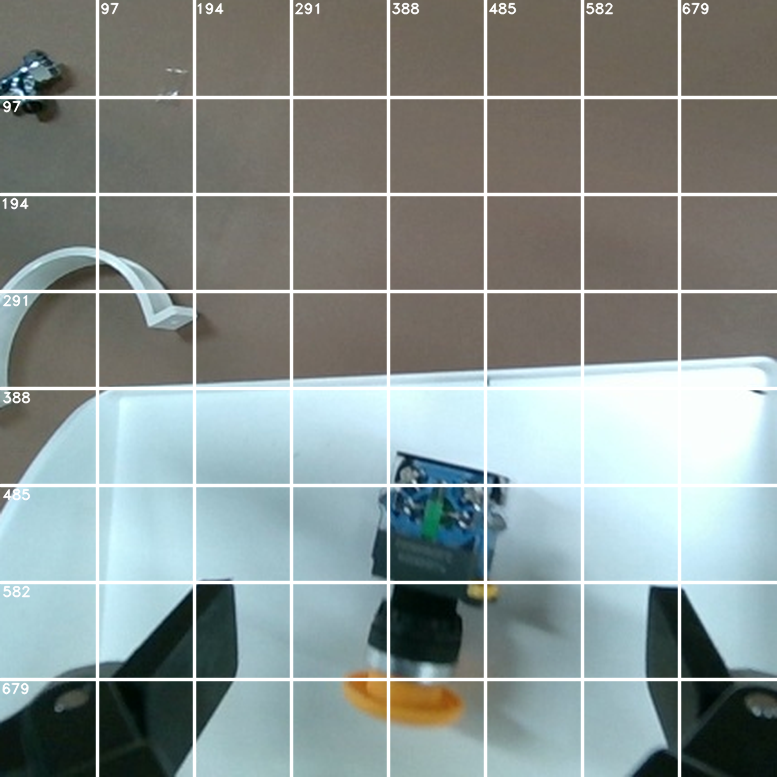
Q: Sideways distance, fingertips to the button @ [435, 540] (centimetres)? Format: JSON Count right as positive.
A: {"right_cm": -0.7}
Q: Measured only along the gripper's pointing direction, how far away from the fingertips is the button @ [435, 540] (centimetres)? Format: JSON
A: {"answer_cm": 5.3}
